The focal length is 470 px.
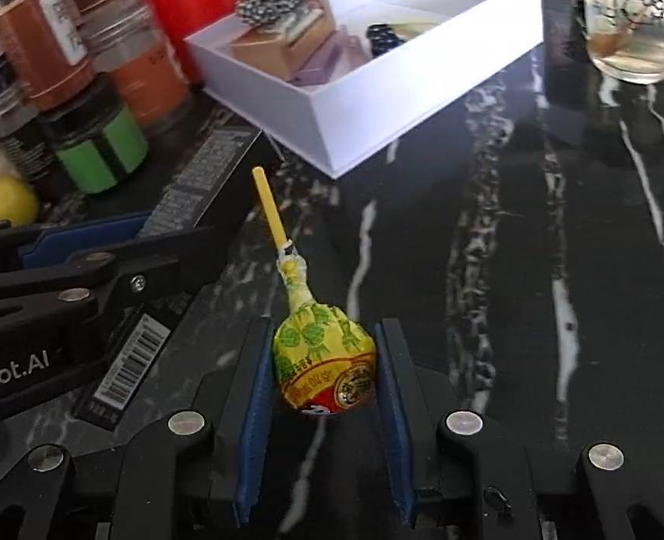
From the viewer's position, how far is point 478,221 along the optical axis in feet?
0.766

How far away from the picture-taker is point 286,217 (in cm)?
27.4

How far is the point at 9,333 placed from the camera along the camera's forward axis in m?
0.071

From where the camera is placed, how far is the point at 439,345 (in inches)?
7.72

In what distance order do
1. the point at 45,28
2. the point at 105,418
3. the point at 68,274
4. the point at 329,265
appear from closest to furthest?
the point at 68,274 → the point at 105,418 → the point at 329,265 → the point at 45,28

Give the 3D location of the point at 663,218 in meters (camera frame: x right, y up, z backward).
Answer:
(0.169, 0.020, -0.198)

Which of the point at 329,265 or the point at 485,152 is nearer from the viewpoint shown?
the point at 329,265

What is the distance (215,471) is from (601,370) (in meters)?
0.157

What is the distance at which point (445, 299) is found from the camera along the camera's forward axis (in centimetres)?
21.0

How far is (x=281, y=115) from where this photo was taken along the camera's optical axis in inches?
11.62

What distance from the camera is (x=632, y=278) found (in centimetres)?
18.6

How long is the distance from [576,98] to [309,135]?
184 millimetres

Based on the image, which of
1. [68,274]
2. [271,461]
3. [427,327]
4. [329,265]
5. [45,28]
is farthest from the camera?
[45,28]

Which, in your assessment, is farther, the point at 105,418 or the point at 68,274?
the point at 105,418

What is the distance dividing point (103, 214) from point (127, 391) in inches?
9.19

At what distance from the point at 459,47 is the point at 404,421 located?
10.89 inches

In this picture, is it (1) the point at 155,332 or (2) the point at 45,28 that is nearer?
(1) the point at 155,332

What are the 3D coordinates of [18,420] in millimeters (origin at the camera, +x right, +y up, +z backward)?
(-181, -95, -224)

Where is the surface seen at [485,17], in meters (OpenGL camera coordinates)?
(0.109, 0.172, -0.283)

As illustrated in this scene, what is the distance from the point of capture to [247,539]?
161mm

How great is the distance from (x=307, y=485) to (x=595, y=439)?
11.0 cm

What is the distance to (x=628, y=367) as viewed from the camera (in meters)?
0.162

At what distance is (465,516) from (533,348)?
0.427 ft
